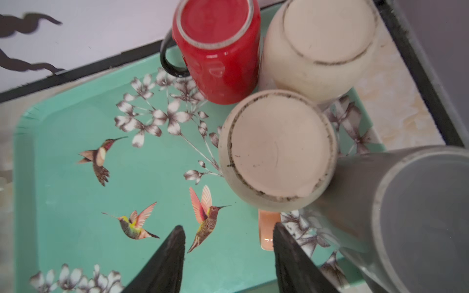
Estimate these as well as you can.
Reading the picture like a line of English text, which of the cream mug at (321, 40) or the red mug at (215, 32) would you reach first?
The red mug
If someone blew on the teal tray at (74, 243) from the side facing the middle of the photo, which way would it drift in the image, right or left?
Left
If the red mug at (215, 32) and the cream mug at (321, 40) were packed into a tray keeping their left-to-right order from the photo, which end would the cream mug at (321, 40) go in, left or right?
Right
